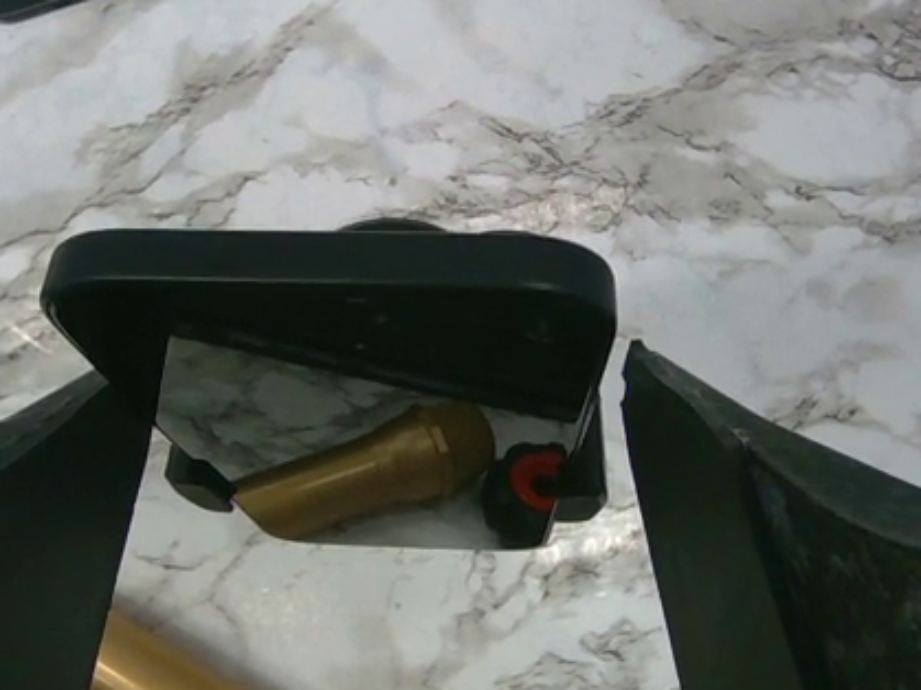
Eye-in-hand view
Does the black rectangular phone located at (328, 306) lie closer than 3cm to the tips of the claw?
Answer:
no
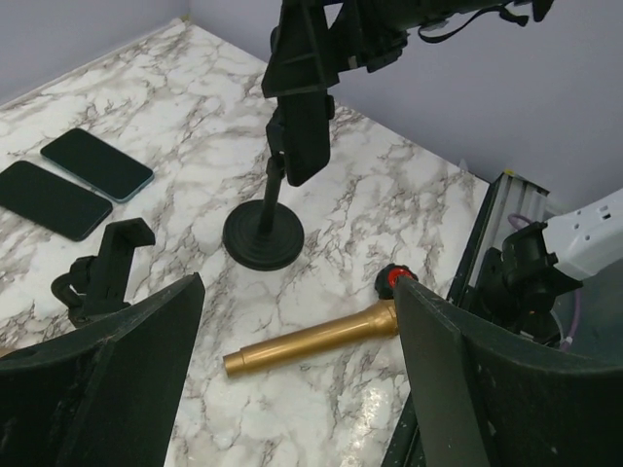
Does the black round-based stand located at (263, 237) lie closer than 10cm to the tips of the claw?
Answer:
no
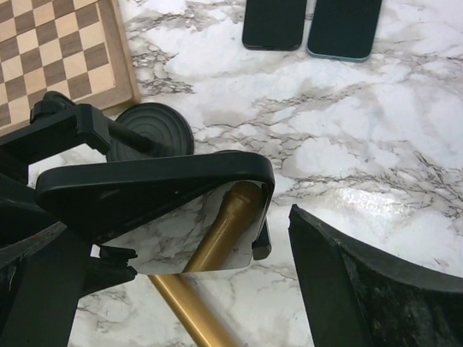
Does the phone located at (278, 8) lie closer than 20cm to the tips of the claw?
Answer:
no
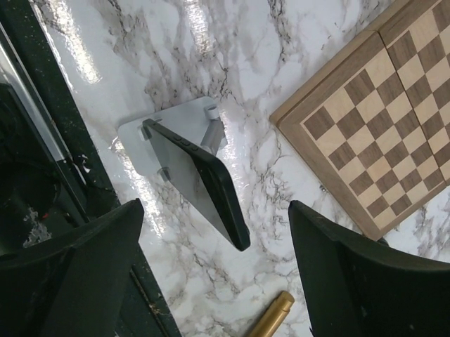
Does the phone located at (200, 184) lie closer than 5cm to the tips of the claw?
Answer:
yes
